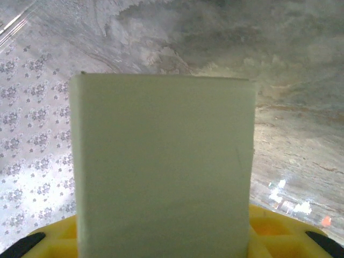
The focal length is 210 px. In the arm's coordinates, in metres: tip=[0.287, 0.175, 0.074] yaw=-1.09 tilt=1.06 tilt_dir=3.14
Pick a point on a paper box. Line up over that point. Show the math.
Paper box: at (161, 162)
Spot straight below the gripper: (254, 102)
Offset right in the picture ~ -0.012 m
Offset up in the picture ~ 0.048 m (as if seen from straight overhead; perspective puts the point's pixel below the landing spot)
Picture right, in the arm's axes = (cos(yaw), sin(yaw)) = (cos(-1.09), sin(-1.09)) = (0.462, -0.887)
Picture up, in the arm's axes = (-sin(yaw), cos(yaw)) = (0.887, 0.462)
Move = offset right * picture right + offset up * picture up = -0.012 * (0.462, -0.887) + 0.048 * (0.887, 0.462) = (0.037, 0.033) m
New position = tip + move = (0.287, 0.175) + (0.037, 0.033) = (0.324, 0.208) m
Length of the move = sqrt(0.037**2 + 0.033**2) = 0.050 m
Lined up before moving (within 0.02 m)? 0.050 >= 0.02, so no
